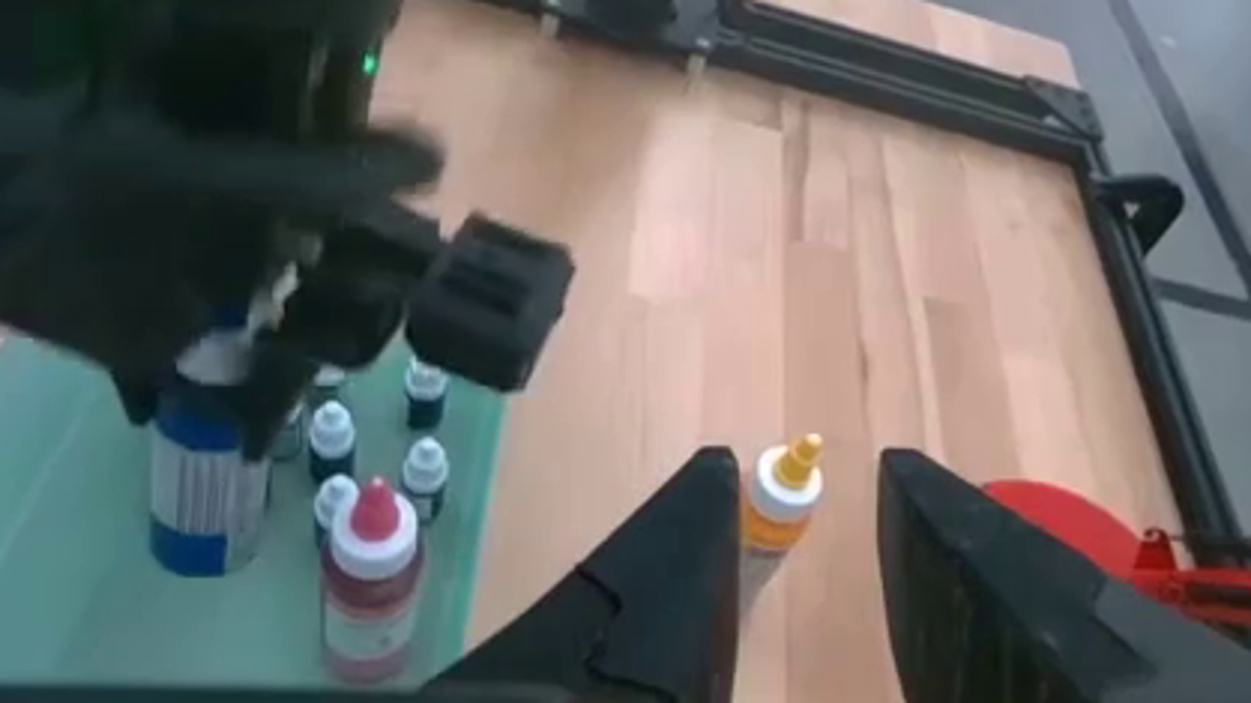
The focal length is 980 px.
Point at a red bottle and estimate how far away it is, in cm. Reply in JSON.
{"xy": [375, 557], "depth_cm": 31.3}
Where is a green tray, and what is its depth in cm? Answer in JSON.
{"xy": [7, 590], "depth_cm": 36.2}
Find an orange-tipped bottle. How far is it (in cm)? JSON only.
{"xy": [785, 480], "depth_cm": 37.5}
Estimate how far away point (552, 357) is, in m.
0.507
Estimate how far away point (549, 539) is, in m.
0.440
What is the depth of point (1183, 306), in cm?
233.4
